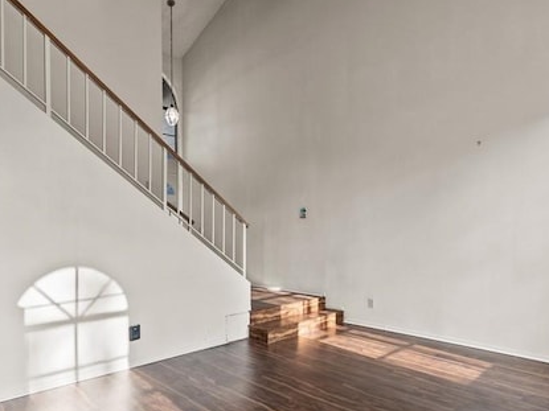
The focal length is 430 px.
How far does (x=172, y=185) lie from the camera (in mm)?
8190

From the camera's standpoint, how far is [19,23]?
16.0 ft

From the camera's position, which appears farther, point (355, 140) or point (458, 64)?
point (355, 140)

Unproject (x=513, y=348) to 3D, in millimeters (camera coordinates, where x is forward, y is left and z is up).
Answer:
(4240, -2470, -1474)

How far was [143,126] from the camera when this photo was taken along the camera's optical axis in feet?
13.7

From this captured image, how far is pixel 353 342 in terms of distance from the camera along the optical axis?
4.78 meters

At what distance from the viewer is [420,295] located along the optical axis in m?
4.98

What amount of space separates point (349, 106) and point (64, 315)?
4.21m

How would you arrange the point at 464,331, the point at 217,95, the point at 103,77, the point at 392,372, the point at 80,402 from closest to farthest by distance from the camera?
the point at 80,402, the point at 392,372, the point at 464,331, the point at 103,77, the point at 217,95

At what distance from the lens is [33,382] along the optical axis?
3411 millimetres

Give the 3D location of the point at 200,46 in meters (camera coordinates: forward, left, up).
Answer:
(8.52, 1.43, 3.08)

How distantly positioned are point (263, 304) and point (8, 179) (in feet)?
10.8

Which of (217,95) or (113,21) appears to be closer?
(113,21)

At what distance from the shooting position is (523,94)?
4257mm

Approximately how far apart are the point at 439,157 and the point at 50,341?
4.33 m

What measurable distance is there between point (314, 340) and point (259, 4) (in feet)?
18.0

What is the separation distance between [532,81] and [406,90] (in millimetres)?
1396

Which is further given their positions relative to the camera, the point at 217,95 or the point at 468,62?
the point at 217,95

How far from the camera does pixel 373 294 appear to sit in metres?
5.43

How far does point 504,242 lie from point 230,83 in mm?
5312

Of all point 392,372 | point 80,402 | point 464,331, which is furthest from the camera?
point 464,331

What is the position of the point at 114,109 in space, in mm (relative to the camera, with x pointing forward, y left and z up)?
(5482, 2002, 1203)

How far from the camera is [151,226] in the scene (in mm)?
4198
